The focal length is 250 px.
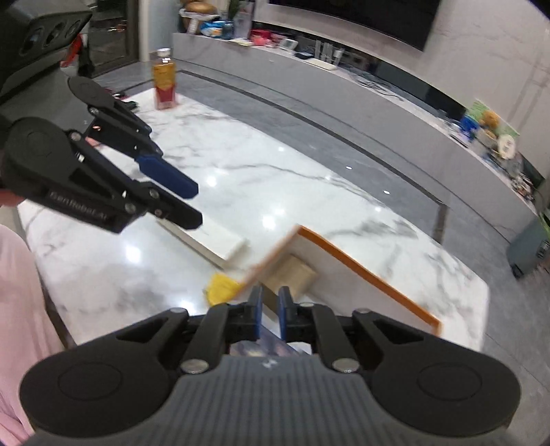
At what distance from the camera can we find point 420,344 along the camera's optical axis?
0.059 m

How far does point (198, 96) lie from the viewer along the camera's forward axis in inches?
64.25

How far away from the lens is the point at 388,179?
1.336 meters

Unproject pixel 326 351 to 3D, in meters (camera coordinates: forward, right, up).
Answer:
(0.063, 0.015, -0.032)

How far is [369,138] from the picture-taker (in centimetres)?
159.1

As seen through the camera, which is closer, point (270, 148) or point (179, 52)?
point (270, 148)

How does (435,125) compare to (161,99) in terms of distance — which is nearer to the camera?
(161,99)

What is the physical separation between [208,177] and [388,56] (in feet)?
5.505

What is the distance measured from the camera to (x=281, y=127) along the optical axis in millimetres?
1475

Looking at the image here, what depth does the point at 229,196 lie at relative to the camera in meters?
0.490

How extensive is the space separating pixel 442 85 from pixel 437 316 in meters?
1.643

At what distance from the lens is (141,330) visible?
0.233 feet

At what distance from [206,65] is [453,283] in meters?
2.549

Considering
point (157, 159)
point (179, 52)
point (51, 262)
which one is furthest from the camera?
point (179, 52)

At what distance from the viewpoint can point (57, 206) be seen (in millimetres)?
98

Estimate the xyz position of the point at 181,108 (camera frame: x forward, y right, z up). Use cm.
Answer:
(68.6, -27.0, 36.8)

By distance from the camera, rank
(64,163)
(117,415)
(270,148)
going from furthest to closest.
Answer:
(270,148) → (64,163) → (117,415)

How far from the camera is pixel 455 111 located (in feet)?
4.343

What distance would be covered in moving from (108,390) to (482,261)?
1615 millimetres

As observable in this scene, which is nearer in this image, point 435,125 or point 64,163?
point 64,163

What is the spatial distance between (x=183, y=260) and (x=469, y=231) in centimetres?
156.1

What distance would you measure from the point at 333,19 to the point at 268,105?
0.879 m

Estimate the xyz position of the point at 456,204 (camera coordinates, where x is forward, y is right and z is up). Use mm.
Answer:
(1342, 1193, 169)
